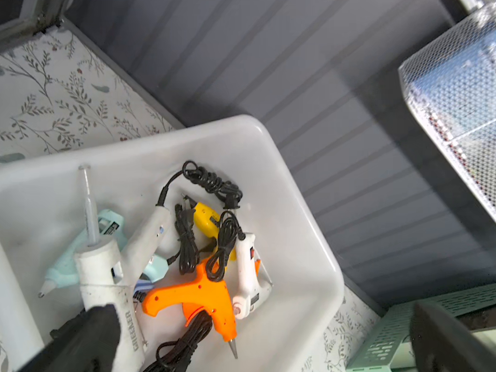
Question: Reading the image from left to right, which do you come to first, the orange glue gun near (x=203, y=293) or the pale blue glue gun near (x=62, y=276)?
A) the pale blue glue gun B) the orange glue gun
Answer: A) the pale blue glue gun

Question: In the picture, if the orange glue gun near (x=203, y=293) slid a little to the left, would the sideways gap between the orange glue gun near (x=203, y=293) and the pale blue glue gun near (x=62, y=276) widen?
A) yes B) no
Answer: B) no

